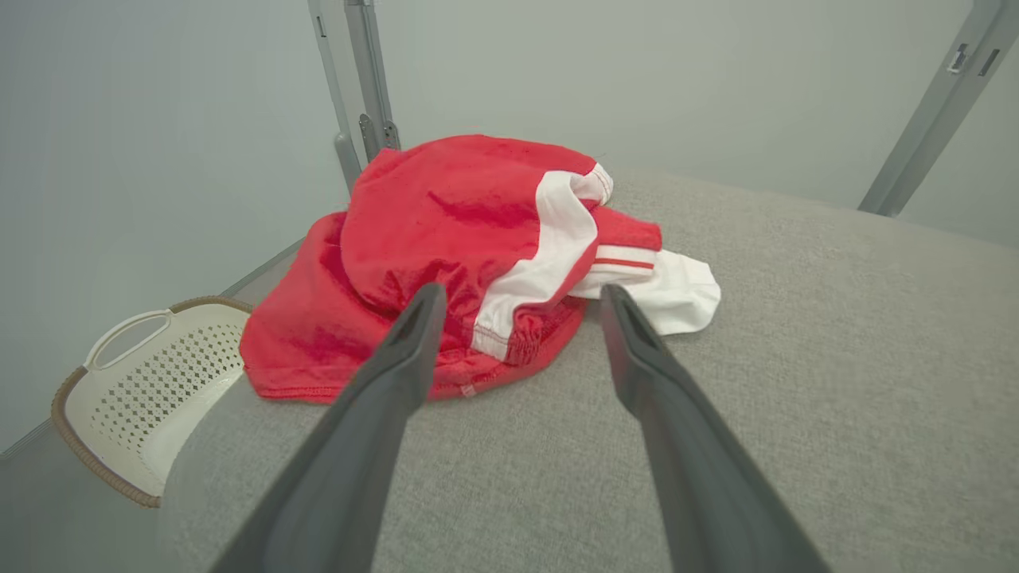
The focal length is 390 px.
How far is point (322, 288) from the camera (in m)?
0.238
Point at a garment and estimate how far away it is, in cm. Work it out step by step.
Location: (479, 216)
Edge pixels: (247, 325), (625, 215)
Size in the image = √((625 - 247)² + (325 - 215)²) = 394 px
True size ≈ 25.7 cm
Distance = focal length × true size / size in the image = 390 × 25.7 / 394 = 25.4 cm
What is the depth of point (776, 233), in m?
0.325
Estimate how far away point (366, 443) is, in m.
0.067
